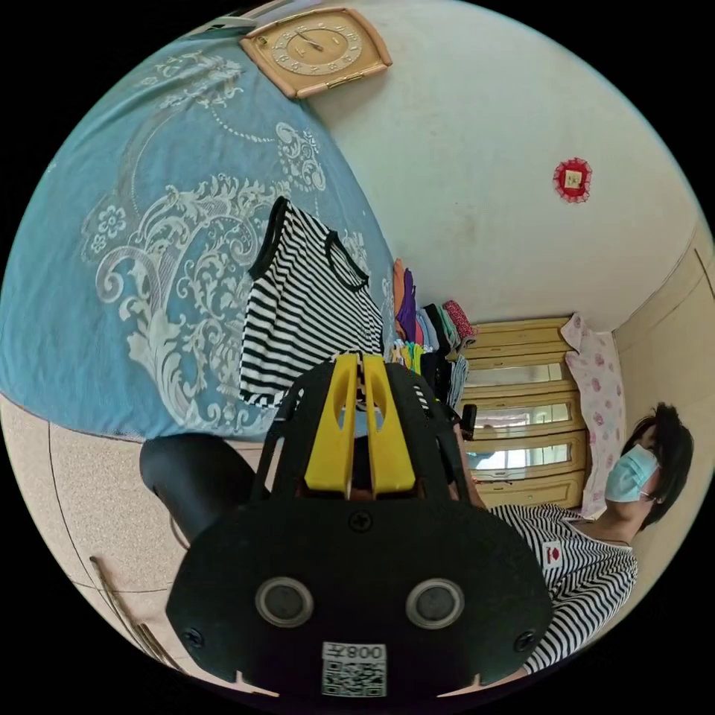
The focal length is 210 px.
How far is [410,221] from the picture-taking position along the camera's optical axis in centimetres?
173.4

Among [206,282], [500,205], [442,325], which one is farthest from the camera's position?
[442,325]

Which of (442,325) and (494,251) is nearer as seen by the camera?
(494,251)

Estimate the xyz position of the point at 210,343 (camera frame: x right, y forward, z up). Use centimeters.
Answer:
(-35.2, 41.9, 4.4)

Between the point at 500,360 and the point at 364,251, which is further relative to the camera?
the point at 500,360

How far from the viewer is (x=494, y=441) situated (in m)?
2.920

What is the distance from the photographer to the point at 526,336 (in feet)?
9.889

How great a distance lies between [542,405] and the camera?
2658 mm

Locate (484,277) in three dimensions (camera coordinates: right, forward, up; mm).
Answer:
(1699, 2380, 1142)

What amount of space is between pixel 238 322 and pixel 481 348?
12.575ft

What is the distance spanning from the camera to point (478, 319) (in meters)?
3.482

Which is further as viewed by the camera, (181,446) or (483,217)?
(483,217)

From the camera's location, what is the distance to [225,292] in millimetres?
462

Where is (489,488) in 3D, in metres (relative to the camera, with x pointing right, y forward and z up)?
(2.191, 2.692, -2.107)

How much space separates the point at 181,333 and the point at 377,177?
1794 mm

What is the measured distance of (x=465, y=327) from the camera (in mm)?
2656

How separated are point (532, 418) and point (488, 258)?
105.31 inches

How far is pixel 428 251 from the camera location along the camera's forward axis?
2.111 metres

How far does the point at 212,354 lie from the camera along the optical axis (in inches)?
16.61

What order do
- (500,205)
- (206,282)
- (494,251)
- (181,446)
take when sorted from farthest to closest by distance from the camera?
1. (494,251)
2. (500,205)
3. (206,282)
4. (181,446)

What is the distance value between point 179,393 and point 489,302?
3.725 metres

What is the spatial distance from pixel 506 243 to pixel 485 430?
2840 mm

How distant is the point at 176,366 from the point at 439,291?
3.116m
